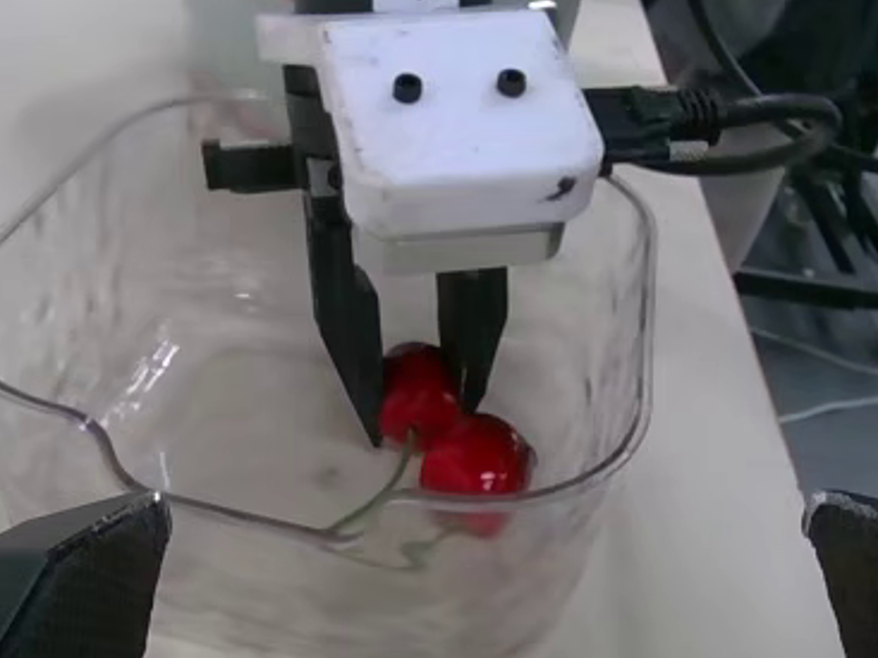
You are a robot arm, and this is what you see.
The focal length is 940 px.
Prompt: Give the 3D coordinates of the cherry relative to the camera origin, in metres, with the axis convention x right, y down, z forward.
Response: (0.004, -0.013, 0.266)

